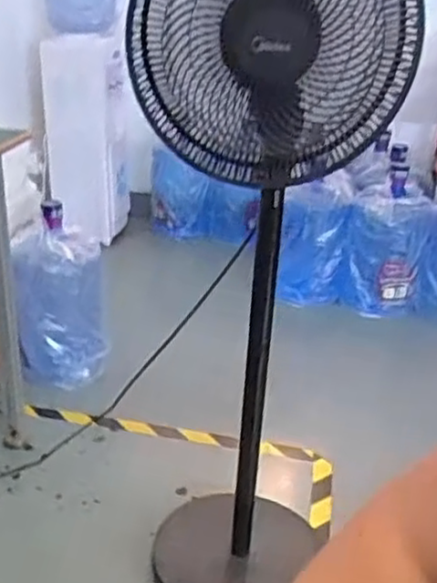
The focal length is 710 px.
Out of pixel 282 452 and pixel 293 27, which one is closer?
pixel 293 27

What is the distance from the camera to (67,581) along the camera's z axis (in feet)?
4.558

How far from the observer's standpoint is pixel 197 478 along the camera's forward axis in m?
1.699

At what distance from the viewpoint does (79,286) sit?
1.878m

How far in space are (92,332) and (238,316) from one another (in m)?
0.632

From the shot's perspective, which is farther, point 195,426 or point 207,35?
point 195,426

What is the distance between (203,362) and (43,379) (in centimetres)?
57.9

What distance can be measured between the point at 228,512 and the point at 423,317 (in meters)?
1.351

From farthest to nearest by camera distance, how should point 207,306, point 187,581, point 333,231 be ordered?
point 333,231 > point 207,306 > point 187,581

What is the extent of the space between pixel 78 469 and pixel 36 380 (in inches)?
15.12

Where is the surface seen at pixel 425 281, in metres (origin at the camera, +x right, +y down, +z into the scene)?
(0.690, -0.028, 2.435)

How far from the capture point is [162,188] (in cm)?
293.6

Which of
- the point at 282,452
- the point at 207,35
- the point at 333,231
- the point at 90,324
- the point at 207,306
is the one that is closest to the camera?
the point at 207,35

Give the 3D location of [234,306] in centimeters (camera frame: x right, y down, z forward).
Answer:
(3.0, 3.2, 144.0)

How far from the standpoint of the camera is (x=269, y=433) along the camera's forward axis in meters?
2.861

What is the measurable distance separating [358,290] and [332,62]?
5.268 feet

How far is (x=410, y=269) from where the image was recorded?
94.85 inches

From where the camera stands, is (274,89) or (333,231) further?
(333,231)

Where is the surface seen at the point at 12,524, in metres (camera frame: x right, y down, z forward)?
(-0.448, 0.507, 1.476)

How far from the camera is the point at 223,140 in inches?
37.16

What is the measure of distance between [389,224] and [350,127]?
147.2 centimetres

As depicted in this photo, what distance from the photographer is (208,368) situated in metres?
1.617

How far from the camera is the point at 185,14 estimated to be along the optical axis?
857mm
